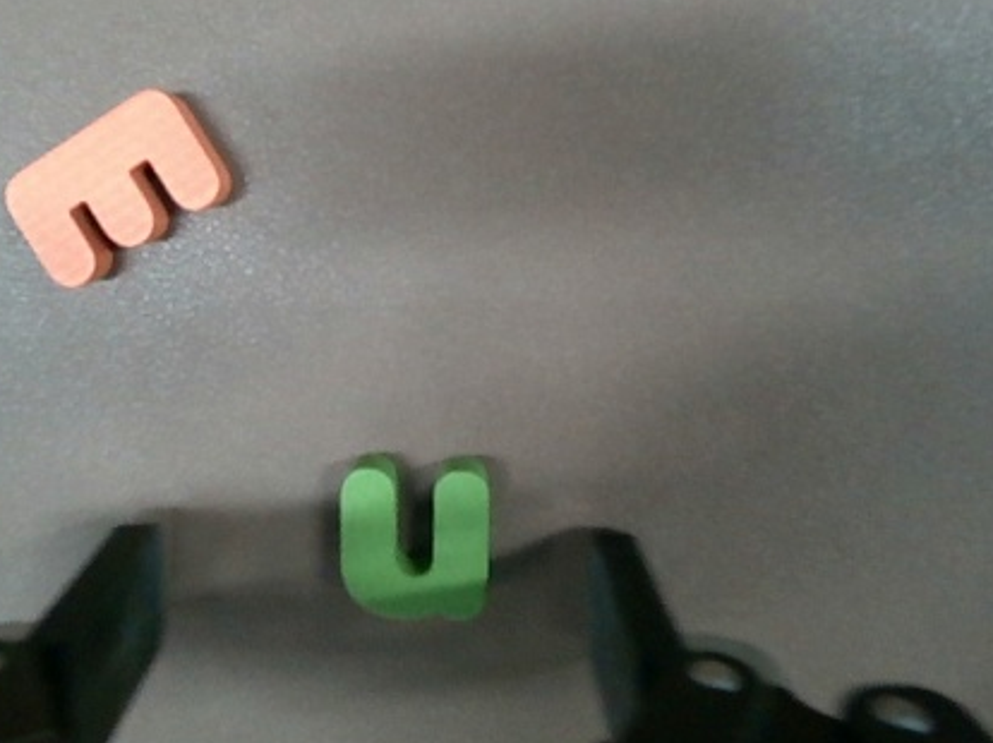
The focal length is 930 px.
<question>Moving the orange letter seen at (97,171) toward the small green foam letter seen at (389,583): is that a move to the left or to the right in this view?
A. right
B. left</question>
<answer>A</answer>
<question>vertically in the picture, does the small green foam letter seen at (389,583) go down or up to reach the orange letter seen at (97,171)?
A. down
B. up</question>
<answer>B</answer>
